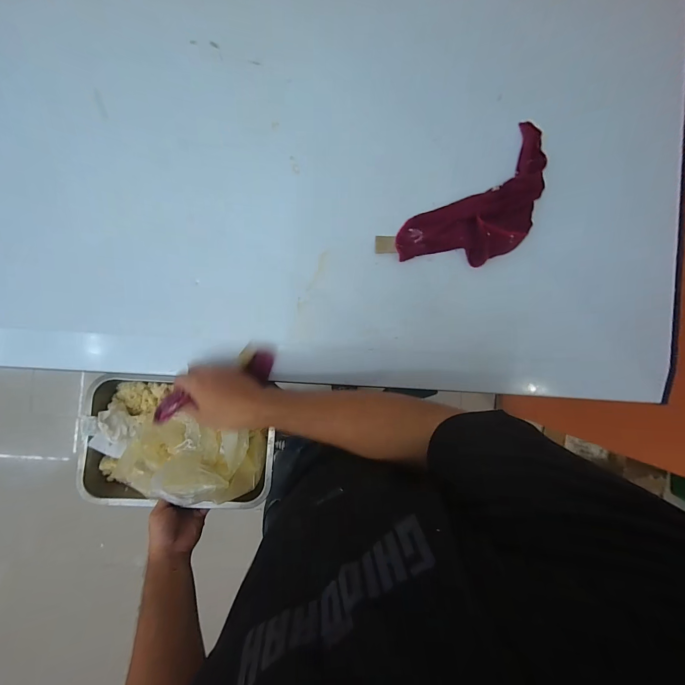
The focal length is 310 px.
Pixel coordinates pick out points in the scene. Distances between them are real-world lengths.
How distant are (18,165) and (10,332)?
0.834 feet

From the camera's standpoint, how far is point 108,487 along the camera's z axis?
1.784ft

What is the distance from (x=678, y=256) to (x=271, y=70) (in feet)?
2.37

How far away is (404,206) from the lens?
18.93 inches

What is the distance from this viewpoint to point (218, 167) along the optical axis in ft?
1.61

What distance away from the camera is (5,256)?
480mm

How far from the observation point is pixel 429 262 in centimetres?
48.8

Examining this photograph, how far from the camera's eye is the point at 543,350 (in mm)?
648

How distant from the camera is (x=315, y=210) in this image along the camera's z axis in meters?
0.48

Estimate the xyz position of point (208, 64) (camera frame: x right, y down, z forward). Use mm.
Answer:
(-202, -420, 472)

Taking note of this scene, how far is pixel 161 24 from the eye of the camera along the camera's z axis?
1.530 ft

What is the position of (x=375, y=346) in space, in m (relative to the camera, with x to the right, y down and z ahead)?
(0.054, 0.006, 0.505)

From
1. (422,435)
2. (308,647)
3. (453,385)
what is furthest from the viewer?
(453,385)

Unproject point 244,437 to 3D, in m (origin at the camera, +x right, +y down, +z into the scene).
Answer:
(-0.152, 0.147, 0.483)

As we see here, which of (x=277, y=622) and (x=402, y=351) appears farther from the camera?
(x=402, y=351)

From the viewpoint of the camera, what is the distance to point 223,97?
47.4 cm

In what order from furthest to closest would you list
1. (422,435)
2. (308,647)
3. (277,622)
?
(422,435) > (277,622) > (308,647)

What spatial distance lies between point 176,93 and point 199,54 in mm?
68

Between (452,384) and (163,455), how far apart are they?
1.646 feet

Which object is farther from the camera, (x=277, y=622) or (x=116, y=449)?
(x=116, y=449)

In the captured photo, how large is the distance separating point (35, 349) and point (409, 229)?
632 mm

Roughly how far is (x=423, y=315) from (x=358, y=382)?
0.483 feet

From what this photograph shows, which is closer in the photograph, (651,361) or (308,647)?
(308,647)
